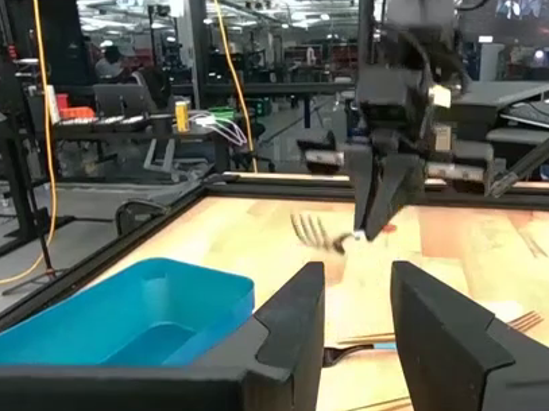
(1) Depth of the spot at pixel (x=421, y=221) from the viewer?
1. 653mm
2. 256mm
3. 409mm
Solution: 1. 653mm
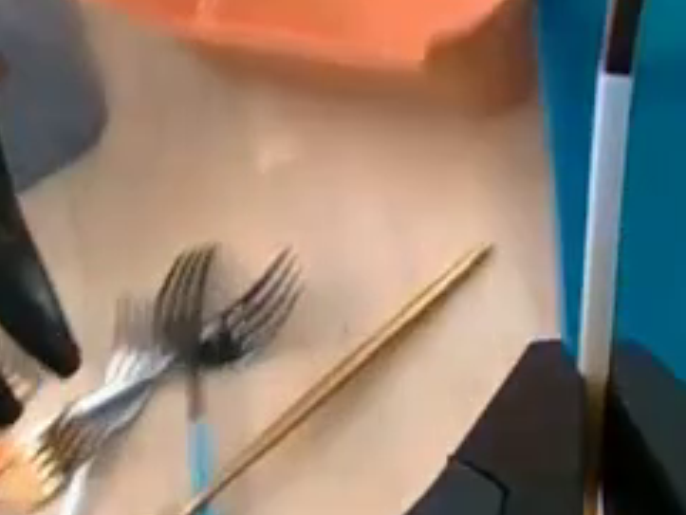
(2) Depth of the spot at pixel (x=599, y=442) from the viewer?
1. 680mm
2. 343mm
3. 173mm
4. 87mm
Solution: 4. 87mm
